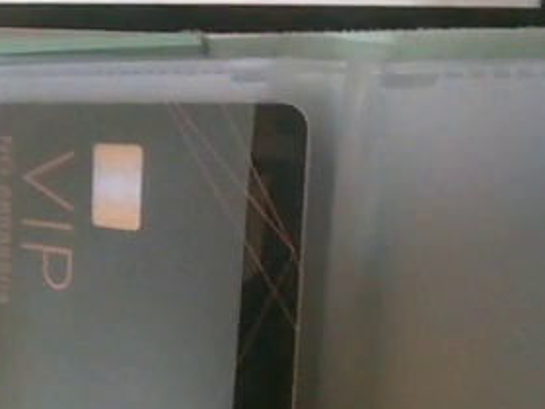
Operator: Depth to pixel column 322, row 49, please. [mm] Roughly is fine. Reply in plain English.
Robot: Pixel column 322, row 49 is at a depth of 93 mm.
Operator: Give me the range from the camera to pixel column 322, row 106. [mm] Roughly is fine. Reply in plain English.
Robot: The camera sees pixel column 322, row 106 at a depth of 91 mm.
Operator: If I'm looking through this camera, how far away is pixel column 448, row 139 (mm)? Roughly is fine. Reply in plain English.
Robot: The distance from the camera to pixel column 448, row 139 is 84 mm.
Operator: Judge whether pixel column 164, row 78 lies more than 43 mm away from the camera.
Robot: Yes.
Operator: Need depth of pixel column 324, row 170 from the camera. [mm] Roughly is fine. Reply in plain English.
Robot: Measured from the camera, pixel column 324, row 170 is 91 mm away.
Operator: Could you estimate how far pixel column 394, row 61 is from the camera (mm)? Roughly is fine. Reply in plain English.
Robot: The image puts pixel column 394, row 61 at a depth of 88 mm.
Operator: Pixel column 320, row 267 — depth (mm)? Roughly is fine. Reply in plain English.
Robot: From the viewpoint of this photo, pixel column 320, row 267 is 91 mm away.
